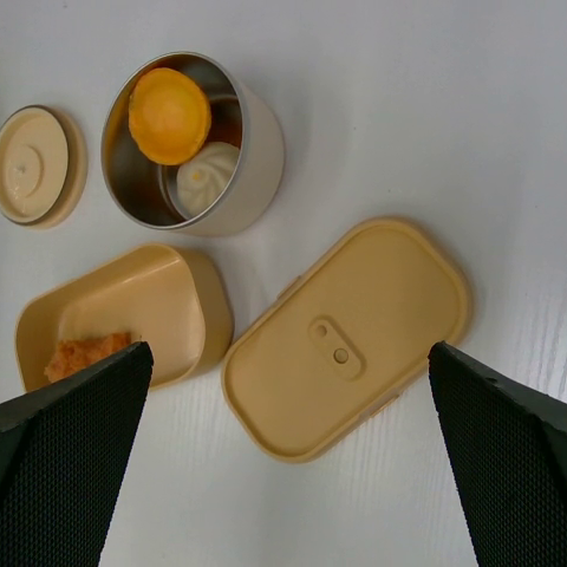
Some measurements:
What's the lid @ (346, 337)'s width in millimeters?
Around 101 mm.

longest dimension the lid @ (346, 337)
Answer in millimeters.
Around 185 mm.

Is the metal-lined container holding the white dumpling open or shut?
Open

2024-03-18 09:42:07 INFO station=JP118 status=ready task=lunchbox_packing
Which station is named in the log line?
The station named in the log line is JP118.

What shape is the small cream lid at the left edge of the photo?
Round

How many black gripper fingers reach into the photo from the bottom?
Two

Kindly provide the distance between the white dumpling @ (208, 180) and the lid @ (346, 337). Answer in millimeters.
Around 140 mm.

